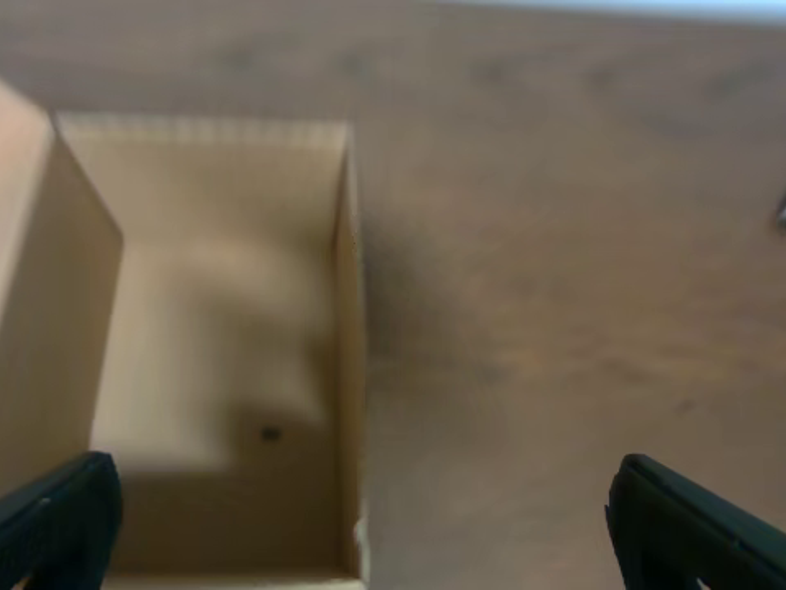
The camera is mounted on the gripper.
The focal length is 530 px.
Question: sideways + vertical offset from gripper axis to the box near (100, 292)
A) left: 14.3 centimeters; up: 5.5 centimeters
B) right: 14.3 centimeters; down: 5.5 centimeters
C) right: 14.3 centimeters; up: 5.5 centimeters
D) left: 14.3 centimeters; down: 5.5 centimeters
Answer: D

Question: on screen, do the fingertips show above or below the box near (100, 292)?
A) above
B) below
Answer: B

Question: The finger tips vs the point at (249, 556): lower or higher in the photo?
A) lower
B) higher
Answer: B

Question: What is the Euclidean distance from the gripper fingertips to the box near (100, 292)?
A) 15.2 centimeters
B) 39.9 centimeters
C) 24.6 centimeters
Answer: C

